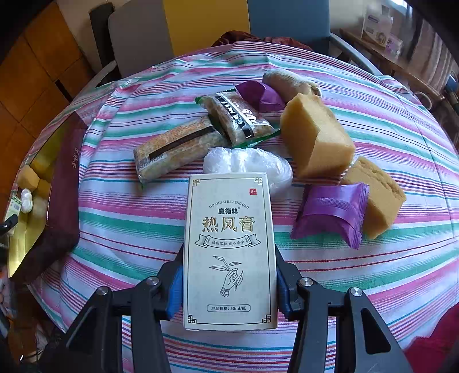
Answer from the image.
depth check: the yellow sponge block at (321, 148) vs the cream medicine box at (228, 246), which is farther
yellow sponge block

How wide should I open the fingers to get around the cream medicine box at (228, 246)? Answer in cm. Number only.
5.1

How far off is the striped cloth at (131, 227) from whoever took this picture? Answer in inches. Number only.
6.3

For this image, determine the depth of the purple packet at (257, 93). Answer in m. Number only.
0.175

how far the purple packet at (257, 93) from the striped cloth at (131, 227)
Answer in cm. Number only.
20.1

